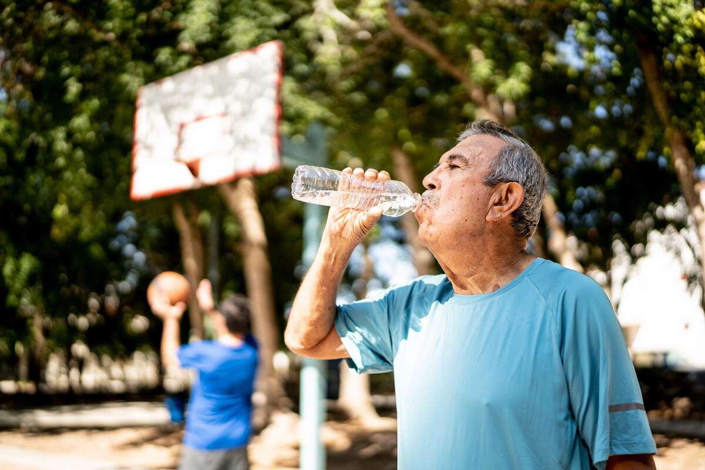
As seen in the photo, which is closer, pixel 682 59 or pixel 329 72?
pixel 682 59

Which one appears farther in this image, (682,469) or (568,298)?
(682,469)

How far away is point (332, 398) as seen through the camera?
1923cm

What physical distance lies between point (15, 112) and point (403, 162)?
592 cm

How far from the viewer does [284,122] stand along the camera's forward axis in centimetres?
906

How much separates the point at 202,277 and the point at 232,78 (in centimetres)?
1148

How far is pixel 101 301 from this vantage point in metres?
20.2

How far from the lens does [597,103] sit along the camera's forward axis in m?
7.64

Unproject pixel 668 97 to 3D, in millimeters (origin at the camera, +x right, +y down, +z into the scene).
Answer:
(3057, -1334, 6859)

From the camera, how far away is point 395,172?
41.4 feet

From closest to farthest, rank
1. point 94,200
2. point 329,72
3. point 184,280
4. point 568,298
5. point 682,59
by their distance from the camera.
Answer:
1. point 568,298
2. point 184,280
3. point 682,59
4. point 329,72
5. point 94,200

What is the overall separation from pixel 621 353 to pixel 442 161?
2.36 ft

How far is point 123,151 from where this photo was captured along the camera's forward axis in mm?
10711

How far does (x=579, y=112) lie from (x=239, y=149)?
638 cm

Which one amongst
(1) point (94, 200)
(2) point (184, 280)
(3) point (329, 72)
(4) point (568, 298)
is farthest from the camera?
(1) point (94, 200)

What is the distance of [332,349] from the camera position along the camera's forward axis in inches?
85.1

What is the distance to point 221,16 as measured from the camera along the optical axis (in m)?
8.62

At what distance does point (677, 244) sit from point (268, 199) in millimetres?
8737

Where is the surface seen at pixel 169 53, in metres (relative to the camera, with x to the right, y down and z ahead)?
(-2.16, -2.14, 8.38)

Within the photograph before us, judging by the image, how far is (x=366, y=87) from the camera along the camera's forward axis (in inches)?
444

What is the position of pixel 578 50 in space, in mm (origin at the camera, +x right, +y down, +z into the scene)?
(2787, -2274, 8719)

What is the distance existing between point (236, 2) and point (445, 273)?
749cm

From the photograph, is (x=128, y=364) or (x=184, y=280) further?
(x=128, y=364)
